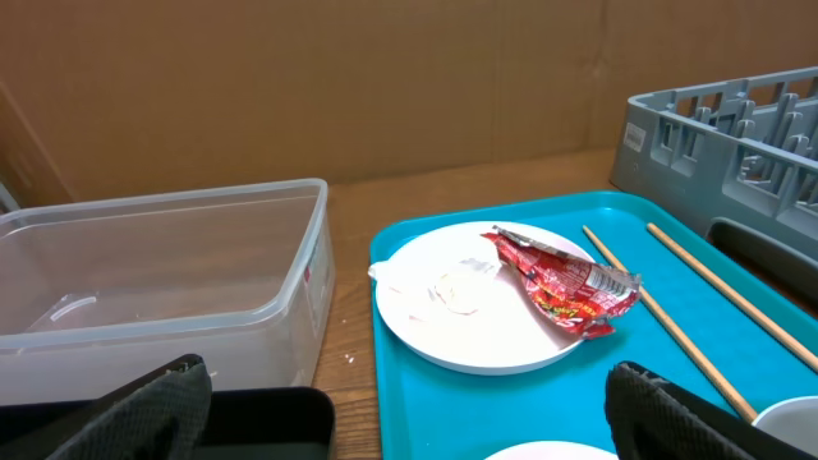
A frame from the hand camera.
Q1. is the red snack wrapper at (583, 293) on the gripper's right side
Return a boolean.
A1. true

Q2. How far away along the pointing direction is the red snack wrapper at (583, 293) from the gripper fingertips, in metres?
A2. 0.186

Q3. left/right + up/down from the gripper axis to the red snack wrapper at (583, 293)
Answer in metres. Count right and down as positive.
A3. 0.129, 0.106

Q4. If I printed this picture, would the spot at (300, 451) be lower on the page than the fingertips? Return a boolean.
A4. true

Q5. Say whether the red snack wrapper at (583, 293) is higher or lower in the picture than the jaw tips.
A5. higher

